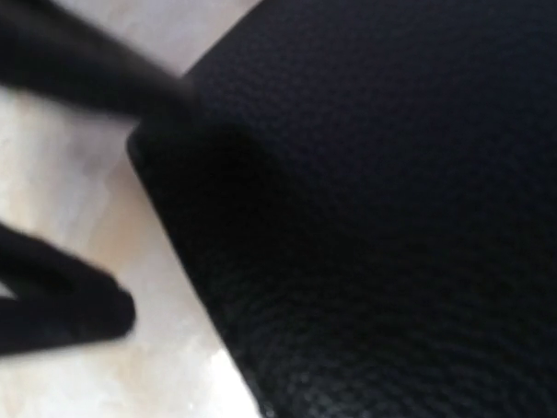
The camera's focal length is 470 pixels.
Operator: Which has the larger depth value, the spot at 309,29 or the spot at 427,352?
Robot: The spot at 309,29.
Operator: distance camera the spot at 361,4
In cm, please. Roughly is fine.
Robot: 9 cm.
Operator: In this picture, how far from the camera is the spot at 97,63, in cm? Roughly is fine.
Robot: 6 cm.
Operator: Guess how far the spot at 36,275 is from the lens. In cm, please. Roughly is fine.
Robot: 9 cm.
